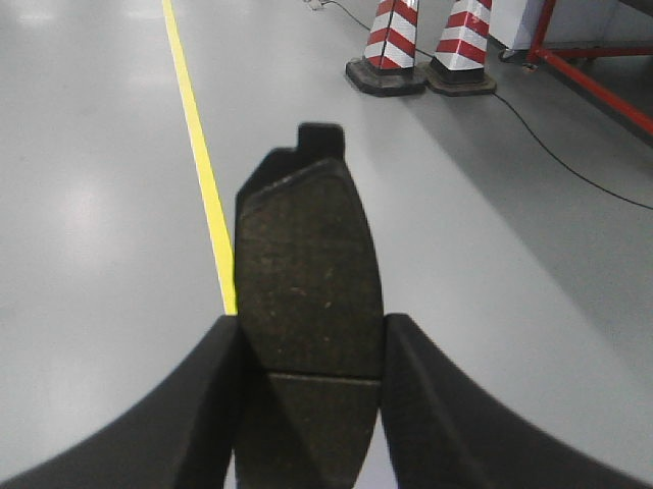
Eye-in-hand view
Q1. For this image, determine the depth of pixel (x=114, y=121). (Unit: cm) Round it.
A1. About 210 cm.

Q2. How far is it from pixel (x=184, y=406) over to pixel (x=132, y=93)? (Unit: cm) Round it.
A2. Somewhere around 244 cm.

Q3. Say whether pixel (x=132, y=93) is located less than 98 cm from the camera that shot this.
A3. No.

